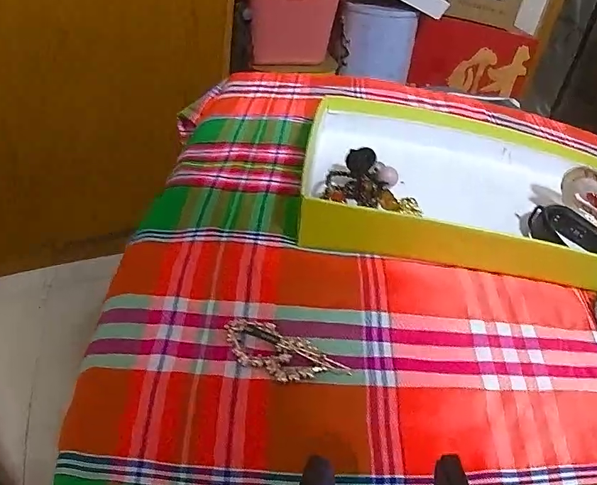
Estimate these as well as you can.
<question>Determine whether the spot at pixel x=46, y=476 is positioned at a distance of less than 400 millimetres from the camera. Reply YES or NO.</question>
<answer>NO</answer>
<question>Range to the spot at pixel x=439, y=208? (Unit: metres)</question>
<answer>0.286 metres</answer>
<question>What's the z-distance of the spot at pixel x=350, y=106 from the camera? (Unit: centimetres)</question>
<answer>34.5 centimetres</answer>
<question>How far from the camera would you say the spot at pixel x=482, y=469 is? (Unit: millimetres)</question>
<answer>154 millimetres</answer>
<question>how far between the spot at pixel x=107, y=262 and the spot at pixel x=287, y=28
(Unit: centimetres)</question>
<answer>64.7 centimetres</answer>
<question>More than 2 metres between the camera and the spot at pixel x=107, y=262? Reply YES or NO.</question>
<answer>NO</answer>
